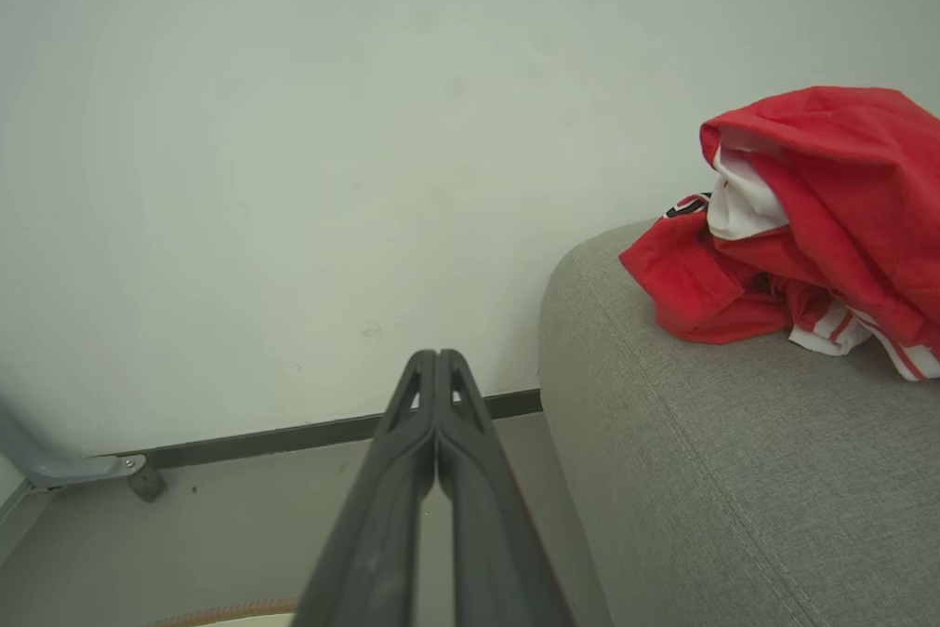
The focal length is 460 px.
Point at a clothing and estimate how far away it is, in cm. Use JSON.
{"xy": [863, 224], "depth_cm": 19.9}
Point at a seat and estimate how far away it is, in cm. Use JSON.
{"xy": [742, 485], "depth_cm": 24.0}
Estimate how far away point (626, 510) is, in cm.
32.2
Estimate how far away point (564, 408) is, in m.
0.475
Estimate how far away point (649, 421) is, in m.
0.306
